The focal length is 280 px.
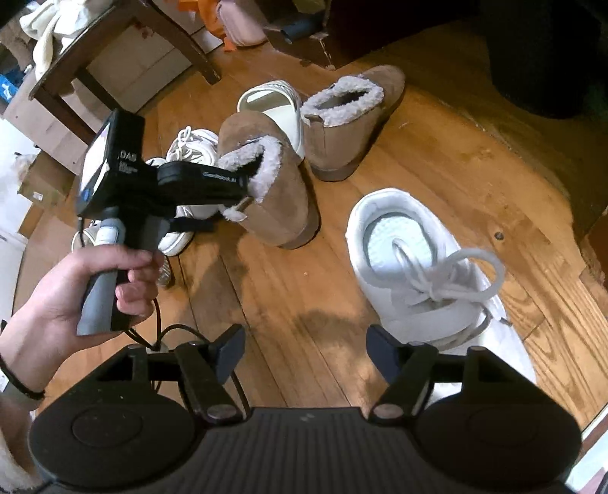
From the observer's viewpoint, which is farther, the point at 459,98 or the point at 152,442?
the point at 459,98

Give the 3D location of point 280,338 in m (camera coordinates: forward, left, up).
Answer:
(0.290, 0.026, -0.081)

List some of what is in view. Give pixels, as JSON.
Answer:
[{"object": "stray sneaker", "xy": [429, 273]}]

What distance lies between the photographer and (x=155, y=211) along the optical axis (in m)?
0.214

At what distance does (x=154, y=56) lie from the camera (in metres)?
0.830

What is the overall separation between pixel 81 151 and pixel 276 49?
3.353 ft

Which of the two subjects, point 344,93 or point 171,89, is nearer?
point 344,93

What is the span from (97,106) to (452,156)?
1.337 metres

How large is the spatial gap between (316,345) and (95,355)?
438 mm

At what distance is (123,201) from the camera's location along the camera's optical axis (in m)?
0.190

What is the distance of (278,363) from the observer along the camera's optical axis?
27.9cm

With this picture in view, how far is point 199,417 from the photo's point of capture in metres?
0.055

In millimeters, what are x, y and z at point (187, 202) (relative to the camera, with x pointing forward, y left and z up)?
(234, 105, 52)

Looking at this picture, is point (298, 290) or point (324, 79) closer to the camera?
point (298, 290)

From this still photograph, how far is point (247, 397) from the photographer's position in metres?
0.276

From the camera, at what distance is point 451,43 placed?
400mm

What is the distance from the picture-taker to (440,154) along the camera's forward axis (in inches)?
12.08

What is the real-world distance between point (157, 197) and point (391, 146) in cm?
28.6
